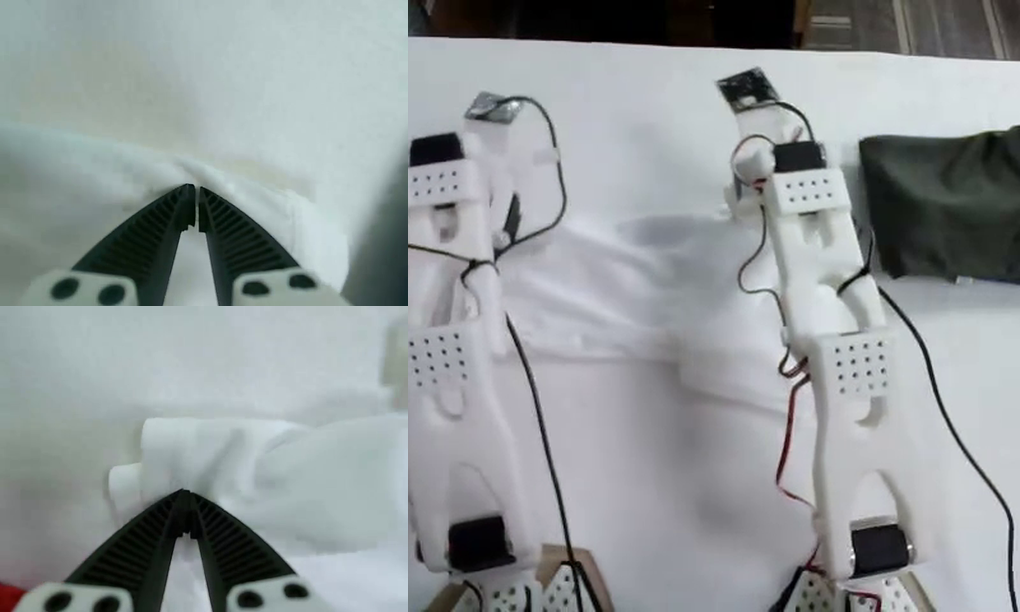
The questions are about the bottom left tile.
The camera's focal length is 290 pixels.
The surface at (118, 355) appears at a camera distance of 4.3 inches.
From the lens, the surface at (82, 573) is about 3.3 inches away.
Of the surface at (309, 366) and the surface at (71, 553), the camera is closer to the surface at (309, 366).
